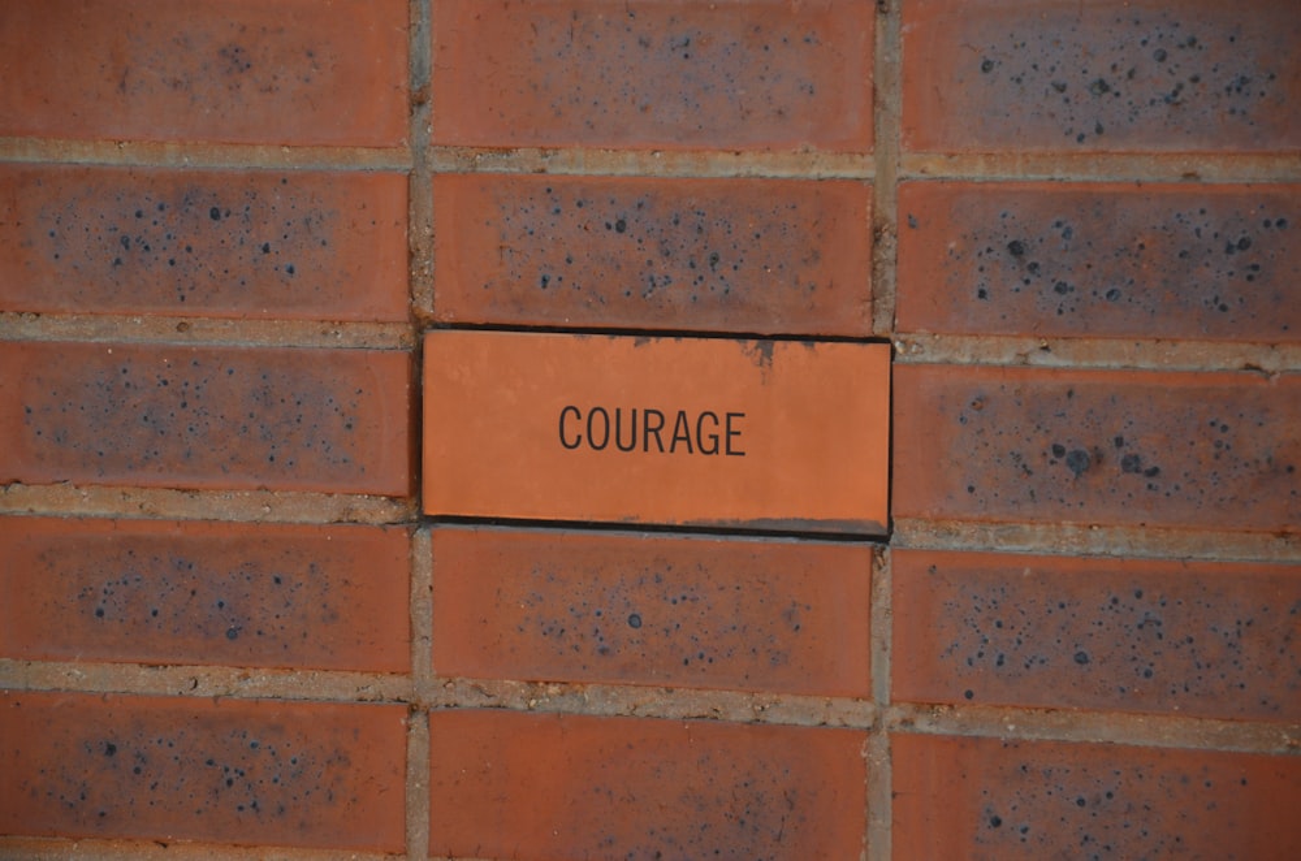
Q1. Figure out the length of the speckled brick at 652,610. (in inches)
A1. Estimated 9.0 inches.

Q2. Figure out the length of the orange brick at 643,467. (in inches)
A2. Estimated 9.4 inches.

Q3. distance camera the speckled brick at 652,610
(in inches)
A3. That's 25.1 inches.

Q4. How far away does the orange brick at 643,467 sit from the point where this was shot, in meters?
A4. 0.633 meters from the camera.

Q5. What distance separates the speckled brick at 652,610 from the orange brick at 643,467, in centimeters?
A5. Estimated: 7.5 centimeters.

